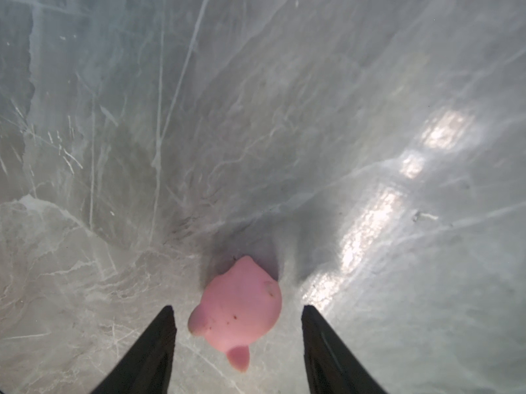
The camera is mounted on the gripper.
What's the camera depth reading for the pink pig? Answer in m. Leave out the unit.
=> 0.092
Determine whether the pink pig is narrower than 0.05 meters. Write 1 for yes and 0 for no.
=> 1
